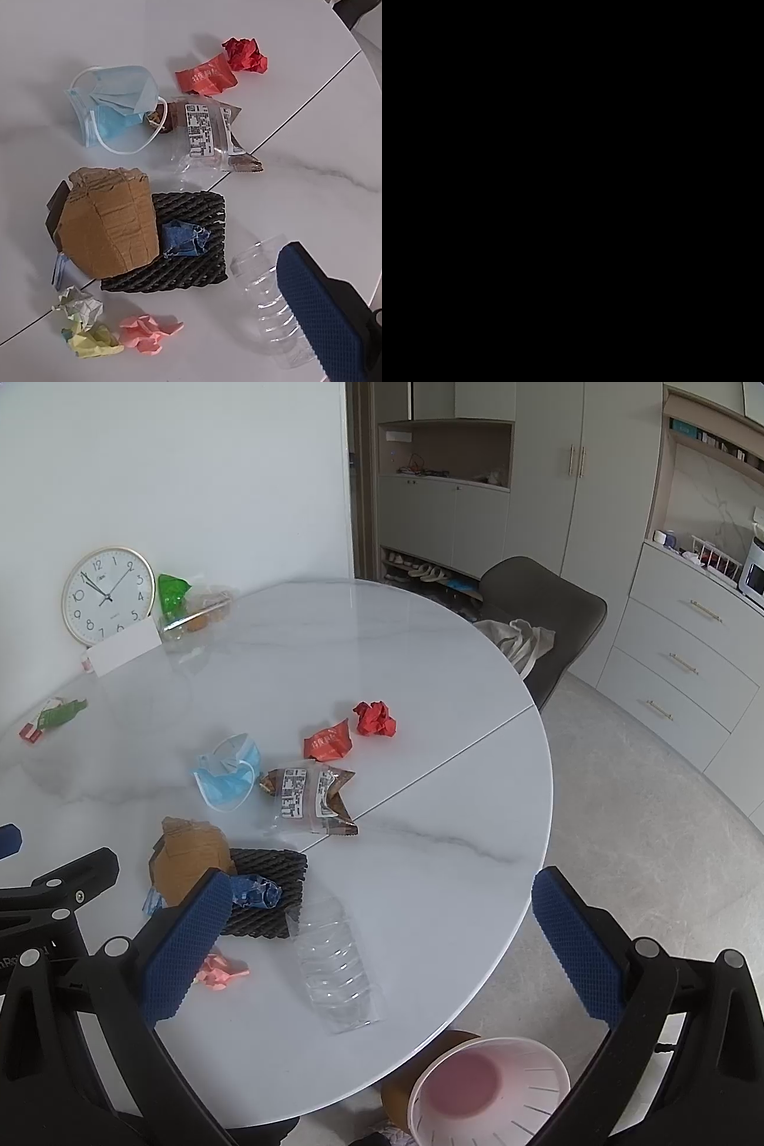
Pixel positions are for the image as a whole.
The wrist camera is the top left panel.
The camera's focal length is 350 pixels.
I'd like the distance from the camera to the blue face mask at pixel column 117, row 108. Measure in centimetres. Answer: Its depth is about 31.8cm.
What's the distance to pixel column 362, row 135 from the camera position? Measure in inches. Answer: Estimated at 18.0in.
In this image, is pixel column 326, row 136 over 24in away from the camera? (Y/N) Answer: N.
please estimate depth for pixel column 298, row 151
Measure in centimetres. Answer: Maybe 42.6cm.
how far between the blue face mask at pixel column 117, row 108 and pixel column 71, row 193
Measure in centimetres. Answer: ~9.4cm
